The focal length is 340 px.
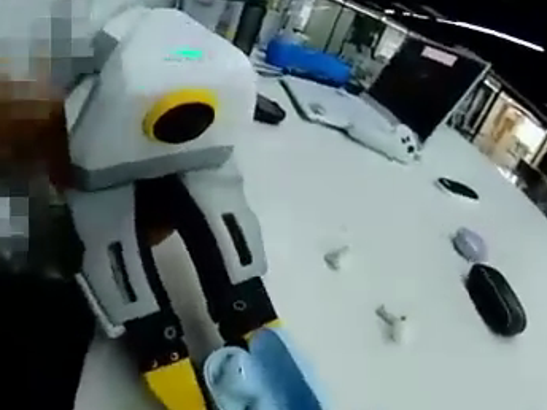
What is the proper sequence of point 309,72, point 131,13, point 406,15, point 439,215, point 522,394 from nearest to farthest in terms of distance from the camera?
point 131,13 → point 522,394 → point 439,215 → point 309,72 → point 406,15

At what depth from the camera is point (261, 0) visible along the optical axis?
967 millimetres

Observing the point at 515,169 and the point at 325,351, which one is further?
the point at 515,169

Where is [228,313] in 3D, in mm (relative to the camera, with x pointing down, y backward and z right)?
(47, -140, -20)

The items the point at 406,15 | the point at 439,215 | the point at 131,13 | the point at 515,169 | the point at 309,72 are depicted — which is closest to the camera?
the point at 131,13

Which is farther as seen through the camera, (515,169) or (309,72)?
(515,169)

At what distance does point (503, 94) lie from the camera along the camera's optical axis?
15.364ft

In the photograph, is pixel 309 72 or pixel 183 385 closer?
pixel 183 385

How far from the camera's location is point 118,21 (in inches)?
3.91

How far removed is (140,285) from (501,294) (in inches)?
12.88

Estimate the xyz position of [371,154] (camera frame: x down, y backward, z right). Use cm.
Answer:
(-8.7, -54.1, 16.1)

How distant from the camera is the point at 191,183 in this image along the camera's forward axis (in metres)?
0.155

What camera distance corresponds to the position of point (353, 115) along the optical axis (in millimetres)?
663

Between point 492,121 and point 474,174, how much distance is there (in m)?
5.498

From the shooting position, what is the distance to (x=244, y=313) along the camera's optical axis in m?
0.141

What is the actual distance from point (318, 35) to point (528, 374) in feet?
21.679

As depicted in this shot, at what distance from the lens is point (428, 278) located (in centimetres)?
29.7

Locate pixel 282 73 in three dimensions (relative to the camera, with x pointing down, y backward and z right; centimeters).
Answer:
(-36.4, -87.5, 2.2)

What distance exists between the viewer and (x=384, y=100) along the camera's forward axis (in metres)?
0.785

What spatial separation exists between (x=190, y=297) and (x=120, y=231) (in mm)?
80

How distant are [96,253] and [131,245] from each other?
1.5 cm

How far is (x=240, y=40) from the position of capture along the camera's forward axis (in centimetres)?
102.7

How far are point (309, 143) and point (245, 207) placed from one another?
0.335 m
